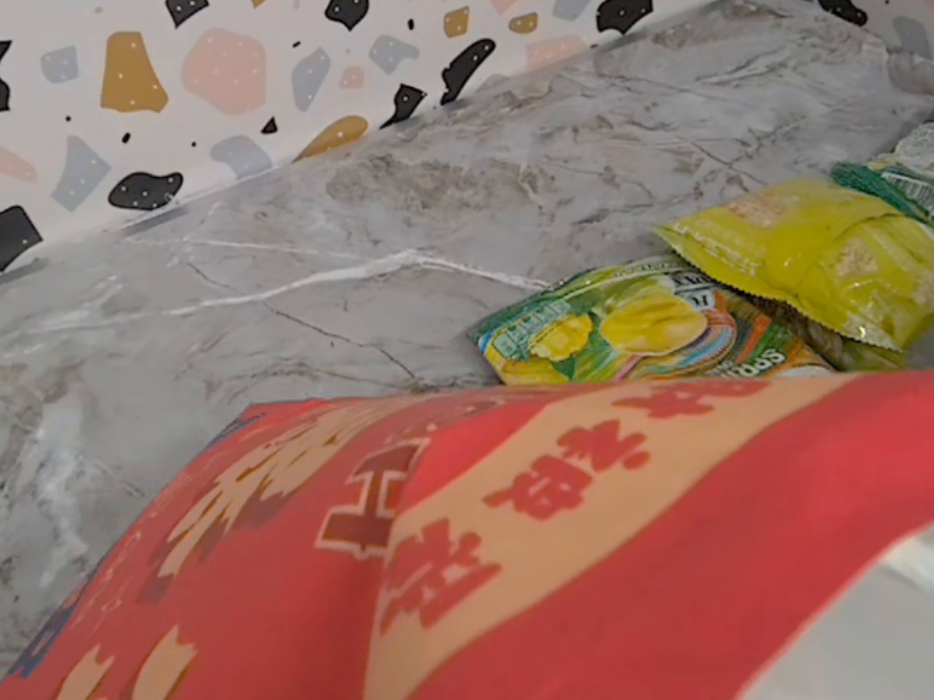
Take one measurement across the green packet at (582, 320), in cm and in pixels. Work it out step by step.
True size ≈ 14.3 cm
Edges: (476, 324), (775, 313)
Size in the image = √((775 - 476)² + (324 - 313)²) = 299 px
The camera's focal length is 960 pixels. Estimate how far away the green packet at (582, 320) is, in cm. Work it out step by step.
Distance = focal length × true size / size in the image = 960 × 14.3 / 299 = 45.9 cm
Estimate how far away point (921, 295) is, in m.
0.45
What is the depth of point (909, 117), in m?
0.62
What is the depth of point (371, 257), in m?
0.55
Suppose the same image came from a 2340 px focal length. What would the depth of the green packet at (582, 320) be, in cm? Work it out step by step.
Distance = focal length × true size / size in the image = 2340 × 14.3 / 299 = 111.9 cm
